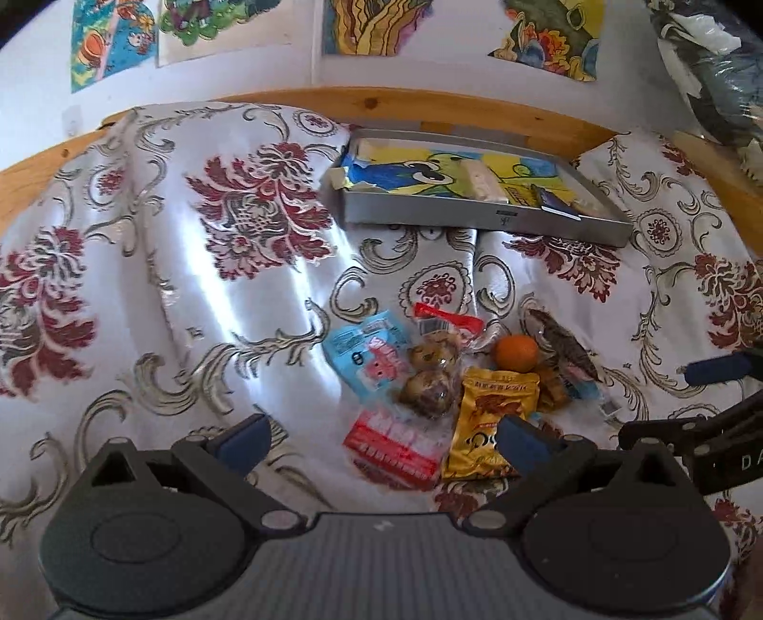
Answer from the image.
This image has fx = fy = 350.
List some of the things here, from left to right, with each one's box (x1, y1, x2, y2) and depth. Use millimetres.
1. blue snack bag: [323, 311, 411, 401], 269 mm
2. gray tray: [341, 129, 633, 247], 350 mm
3. colorful drawing: [343, 139, 577, 207], 463 mm
4. red snack package: [343, 406, 448, 490], 216 mm
5. brown wrapped pastry: [400, 370, 454, 418], 231 mm
6. brown wrapped pastry: [409, 341, 456, 374], 254 mm
7. yellow snack bag: [442, 367, 540, 479], 264 mm
8. orange fruit: [493, 334, 539, 373], 279 mm
9. clear plastic snack bag: [523, 308, 621, 421], 260 mm

